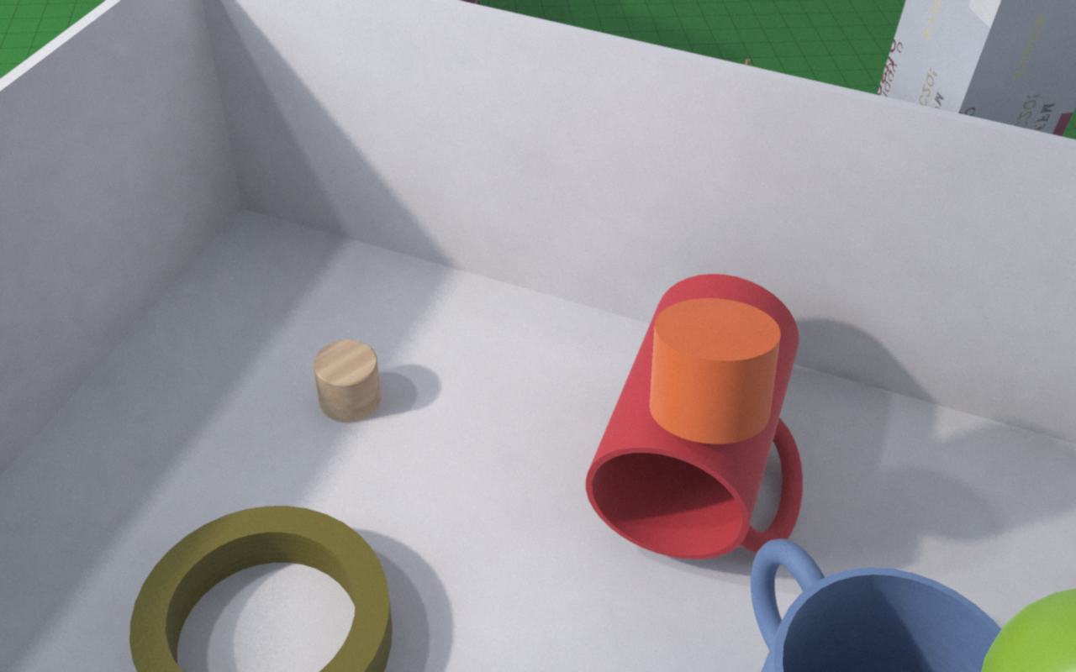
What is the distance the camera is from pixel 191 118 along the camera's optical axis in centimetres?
58.4

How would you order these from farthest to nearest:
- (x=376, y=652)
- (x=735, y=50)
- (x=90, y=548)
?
1. (x=735, y=50)
2. (x=90, y=548)
3. (x=376, y=652)

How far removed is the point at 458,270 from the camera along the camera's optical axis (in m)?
0.63

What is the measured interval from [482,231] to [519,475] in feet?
0.49

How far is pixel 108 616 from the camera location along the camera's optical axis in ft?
1.53

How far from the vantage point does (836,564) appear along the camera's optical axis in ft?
1.64

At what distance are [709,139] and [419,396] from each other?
19.5 centimetres

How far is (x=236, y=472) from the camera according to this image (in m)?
0.52

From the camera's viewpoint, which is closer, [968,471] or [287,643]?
[287,643]

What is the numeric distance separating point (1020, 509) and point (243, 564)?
369 mm

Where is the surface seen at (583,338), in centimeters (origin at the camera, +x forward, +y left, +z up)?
(59.7, -2.5, -0.1)

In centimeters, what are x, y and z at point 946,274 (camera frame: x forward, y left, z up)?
(51.7, -19.4, 2.9)

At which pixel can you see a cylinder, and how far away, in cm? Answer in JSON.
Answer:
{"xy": [347, 380], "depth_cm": 52.8}

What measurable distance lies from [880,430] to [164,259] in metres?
0.39

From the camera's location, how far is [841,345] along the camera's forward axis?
570 mm

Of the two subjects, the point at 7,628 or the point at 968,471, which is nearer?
the point at 7,628

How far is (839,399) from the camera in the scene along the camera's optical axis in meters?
0.57

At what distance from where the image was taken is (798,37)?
0.84m
